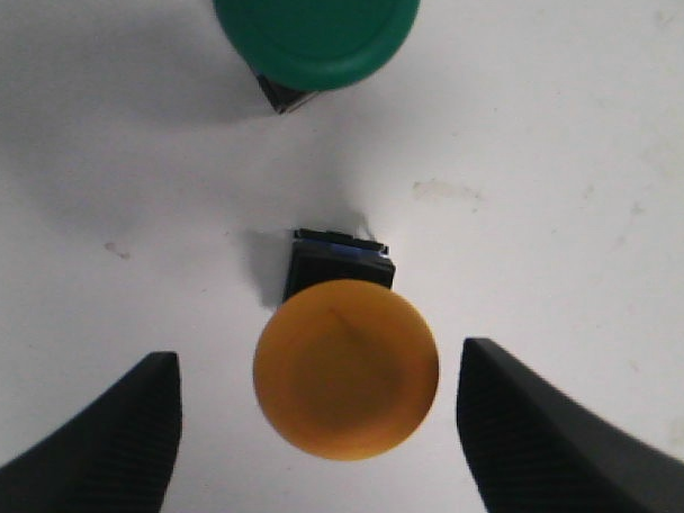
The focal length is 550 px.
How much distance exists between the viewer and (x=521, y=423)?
0.090m

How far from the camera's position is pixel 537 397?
0.296 ft

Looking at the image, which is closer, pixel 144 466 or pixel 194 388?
pixel 144 466

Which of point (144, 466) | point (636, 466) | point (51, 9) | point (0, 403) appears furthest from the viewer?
point (0, 403)

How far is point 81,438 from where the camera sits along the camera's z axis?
8.1 centimetres

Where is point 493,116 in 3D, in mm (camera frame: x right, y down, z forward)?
(49, -46, 180)

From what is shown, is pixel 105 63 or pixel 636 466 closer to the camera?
pixel 636 466

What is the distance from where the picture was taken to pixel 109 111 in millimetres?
170

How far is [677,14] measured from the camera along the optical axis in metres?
0.183

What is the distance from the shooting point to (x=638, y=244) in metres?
0.193

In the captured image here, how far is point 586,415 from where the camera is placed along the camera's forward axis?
0.280 feet

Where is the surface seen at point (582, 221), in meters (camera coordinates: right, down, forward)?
(0.081, -0.012, 0.189)

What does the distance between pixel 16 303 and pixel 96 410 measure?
0.116m

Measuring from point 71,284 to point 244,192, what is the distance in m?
0.064

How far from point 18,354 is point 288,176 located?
0.355ft

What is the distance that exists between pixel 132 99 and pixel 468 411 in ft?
0.437

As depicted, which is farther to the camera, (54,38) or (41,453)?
(54,38)

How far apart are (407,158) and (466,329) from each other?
63 millimetres

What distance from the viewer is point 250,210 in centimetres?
17.9

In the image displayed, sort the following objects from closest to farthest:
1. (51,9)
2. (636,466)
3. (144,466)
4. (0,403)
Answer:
(636,466)
(144,466)
(51,9)
(0,403)

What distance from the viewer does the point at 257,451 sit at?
0.198 metres

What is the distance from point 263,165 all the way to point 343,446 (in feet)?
0.314

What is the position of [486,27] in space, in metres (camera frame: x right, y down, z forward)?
(0.047, -0.074, 0.178)
